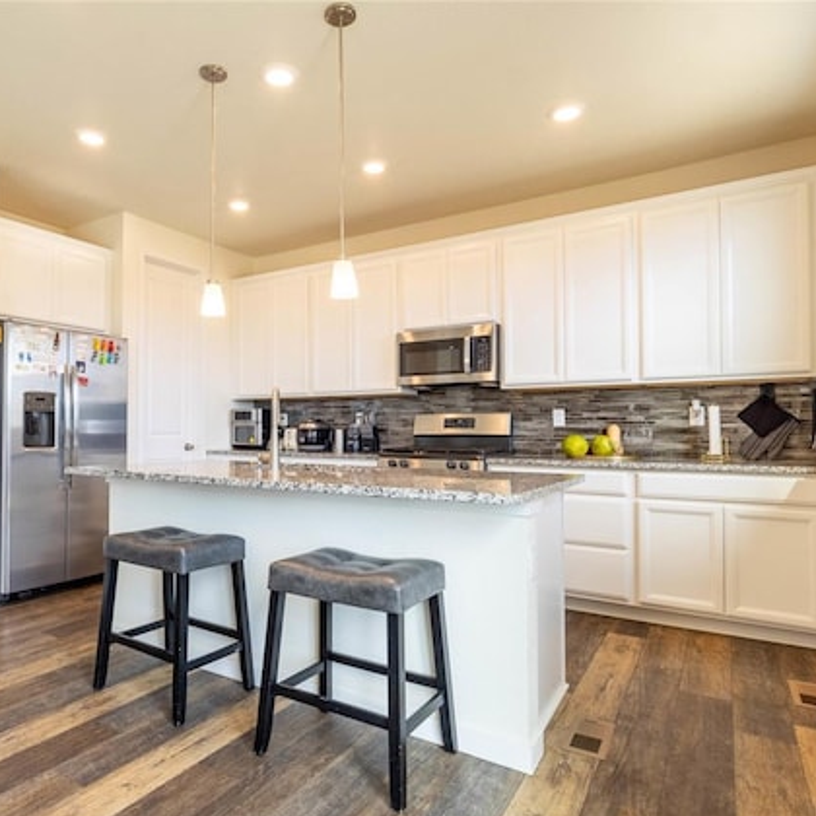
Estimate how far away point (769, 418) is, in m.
3.373
